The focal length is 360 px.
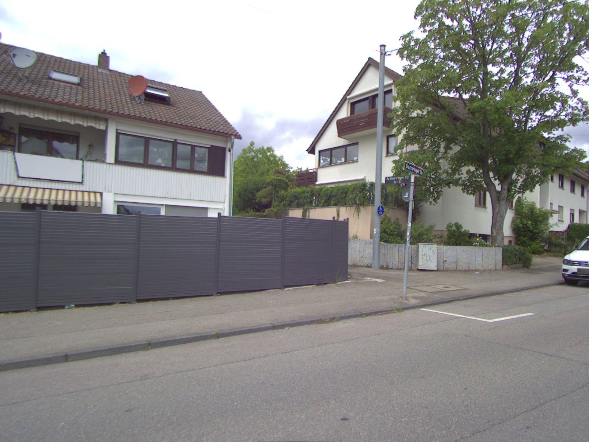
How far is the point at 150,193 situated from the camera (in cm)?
1479

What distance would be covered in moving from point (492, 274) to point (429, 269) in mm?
2210

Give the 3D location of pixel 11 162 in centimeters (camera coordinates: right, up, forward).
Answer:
(-966, 192, 1247)

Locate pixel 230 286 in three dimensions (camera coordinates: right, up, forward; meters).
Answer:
(-1.58, -1.56, 9.01)

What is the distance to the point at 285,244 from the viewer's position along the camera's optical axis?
387 inches

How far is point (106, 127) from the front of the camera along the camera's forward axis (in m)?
14.0

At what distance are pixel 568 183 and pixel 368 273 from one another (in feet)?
109

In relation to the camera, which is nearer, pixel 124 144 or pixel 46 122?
pixel 46 122

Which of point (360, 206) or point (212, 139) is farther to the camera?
point (360, 206)

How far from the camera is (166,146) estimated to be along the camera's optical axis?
19.0m

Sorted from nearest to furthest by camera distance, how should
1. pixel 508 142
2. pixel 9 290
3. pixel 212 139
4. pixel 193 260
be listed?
pixel 9 290 → pixel 193 260 → pixel 508 142 → pixel 212 139

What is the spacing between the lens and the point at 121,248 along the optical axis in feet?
25.6

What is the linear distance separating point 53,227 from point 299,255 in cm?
573

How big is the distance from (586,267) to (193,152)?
15.1 metres

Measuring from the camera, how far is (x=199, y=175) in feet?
51.8

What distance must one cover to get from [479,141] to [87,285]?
46.1ft

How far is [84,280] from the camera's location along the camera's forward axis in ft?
24.3

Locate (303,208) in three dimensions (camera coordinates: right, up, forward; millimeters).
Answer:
(498, 709, 21035)

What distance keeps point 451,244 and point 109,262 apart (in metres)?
12.8

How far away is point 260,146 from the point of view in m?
33.1

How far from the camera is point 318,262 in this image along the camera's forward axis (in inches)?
415

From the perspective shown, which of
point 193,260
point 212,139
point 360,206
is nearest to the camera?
point 193,260
